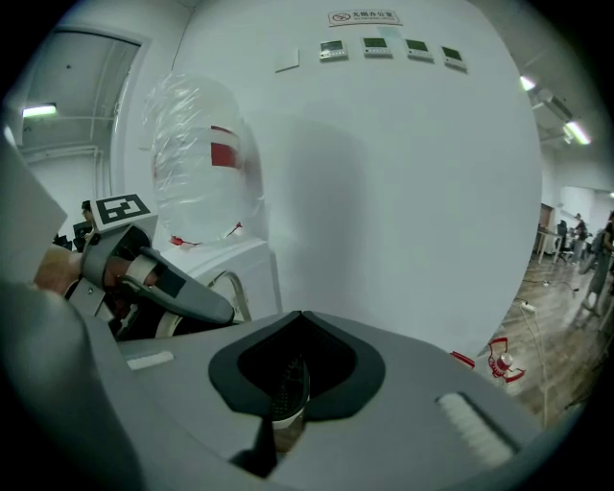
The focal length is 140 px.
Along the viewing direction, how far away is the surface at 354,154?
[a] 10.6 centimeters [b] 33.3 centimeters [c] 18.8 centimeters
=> b
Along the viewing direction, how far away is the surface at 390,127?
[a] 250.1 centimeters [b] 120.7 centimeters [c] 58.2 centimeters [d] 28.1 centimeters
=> d
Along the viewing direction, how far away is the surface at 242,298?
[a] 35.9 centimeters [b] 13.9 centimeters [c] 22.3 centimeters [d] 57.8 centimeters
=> a
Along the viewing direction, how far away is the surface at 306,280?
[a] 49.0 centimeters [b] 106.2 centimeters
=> a
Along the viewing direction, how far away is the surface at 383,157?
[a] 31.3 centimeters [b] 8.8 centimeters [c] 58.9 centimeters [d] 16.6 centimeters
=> a
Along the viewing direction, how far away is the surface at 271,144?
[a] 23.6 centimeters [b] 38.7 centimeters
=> b
